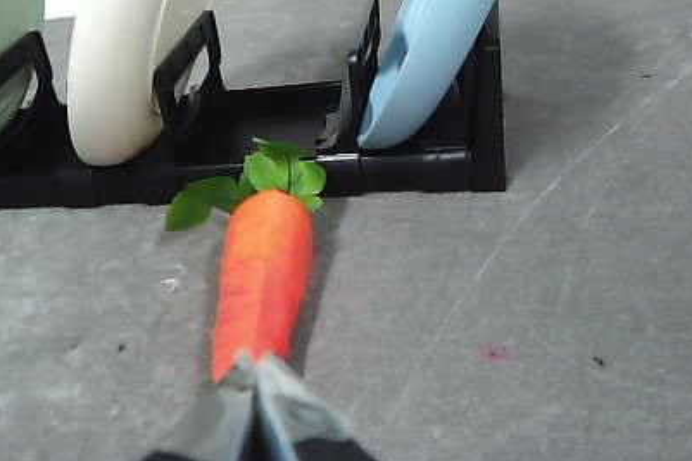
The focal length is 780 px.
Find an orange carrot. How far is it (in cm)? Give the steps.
Pixel: (268, 240)
Edge pixels: (221, 283), (305, 293)
Span in pixels = √((305 − 221)² + (293 − 283)²) = 85 px
Actual span ≈ 3.6 cm
Depth = focal length × actual span / span in pixels = 780 × 3.6 / 85 = 33.0 cm
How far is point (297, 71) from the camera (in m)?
0.587
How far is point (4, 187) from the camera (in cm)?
47.7
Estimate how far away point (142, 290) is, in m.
0.383
